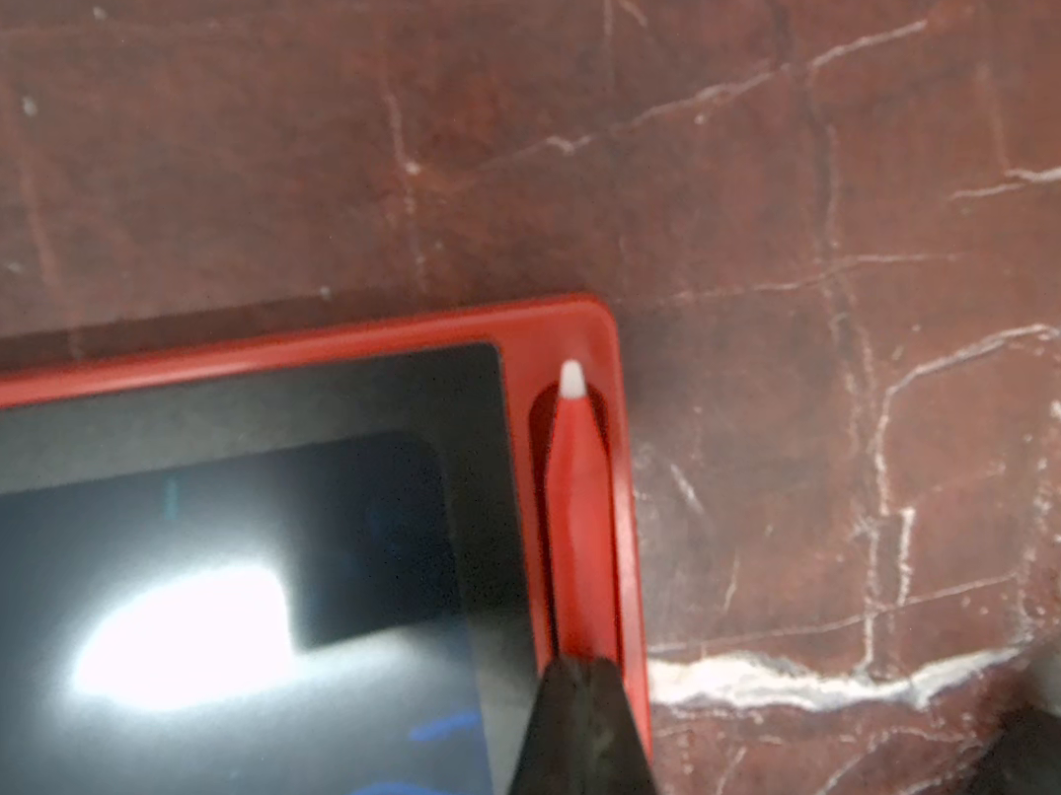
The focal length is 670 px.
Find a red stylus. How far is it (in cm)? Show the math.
Location: (582, 538)
Endpoints: (572, 360), (585, 656)
Size in the image = sqrt((585 - 572)**2 + (656 - 360)**2) = 296 px
Physical size ~ 4.0 cm
Distance from the camera = focal length * physical size / size in the image = 670 * 4.0 / 296 = 9.1 cm
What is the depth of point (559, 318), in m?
0.083
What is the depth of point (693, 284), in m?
0.090
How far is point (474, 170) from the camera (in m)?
0.080
